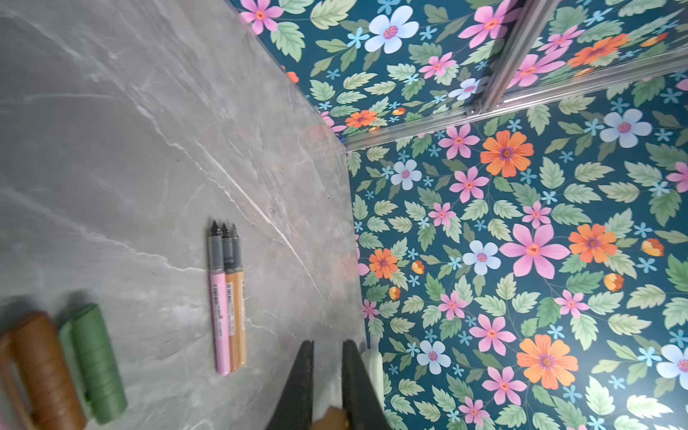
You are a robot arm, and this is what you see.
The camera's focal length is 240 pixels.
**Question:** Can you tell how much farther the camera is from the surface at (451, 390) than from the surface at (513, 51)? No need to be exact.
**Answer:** 0.24 metres

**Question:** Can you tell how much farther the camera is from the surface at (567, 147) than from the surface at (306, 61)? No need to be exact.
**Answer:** 0.17 metres

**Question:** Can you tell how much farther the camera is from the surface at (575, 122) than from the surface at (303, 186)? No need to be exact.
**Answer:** 0.19 metres

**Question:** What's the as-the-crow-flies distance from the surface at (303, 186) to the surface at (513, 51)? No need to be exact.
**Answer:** 0.44 metres

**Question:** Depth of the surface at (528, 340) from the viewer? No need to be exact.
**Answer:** 0.62 metres

